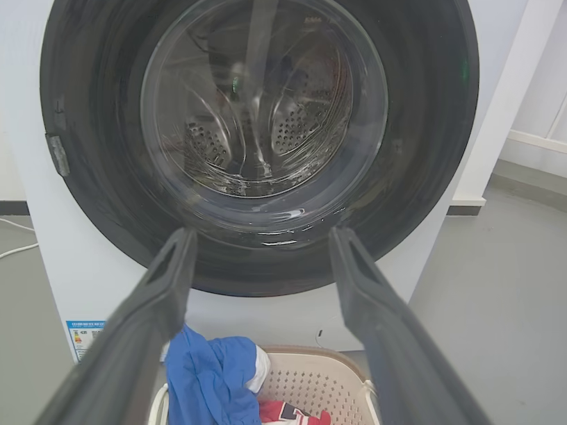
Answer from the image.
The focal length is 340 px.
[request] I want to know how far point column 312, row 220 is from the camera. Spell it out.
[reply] fifty centimetres
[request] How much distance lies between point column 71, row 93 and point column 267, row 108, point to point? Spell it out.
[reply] twenty-three centimetres
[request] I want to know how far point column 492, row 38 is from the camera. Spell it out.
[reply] forty-two centimetres
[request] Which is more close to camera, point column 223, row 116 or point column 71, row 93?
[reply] point column 71, row 93
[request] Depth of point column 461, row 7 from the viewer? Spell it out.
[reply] thirty-five centimetres
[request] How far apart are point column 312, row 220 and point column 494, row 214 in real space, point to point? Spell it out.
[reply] one hundred twenty centimetres
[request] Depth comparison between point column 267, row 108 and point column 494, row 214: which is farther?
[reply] point column 494, row 214
